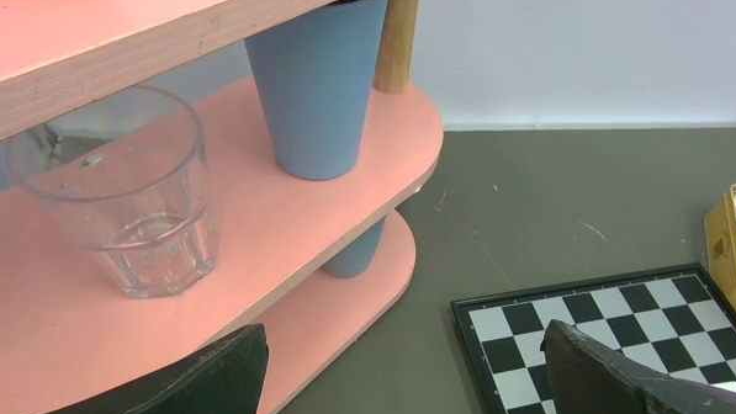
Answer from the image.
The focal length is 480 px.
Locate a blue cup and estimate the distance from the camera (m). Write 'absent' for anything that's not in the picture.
[323, 75], 0.269 m
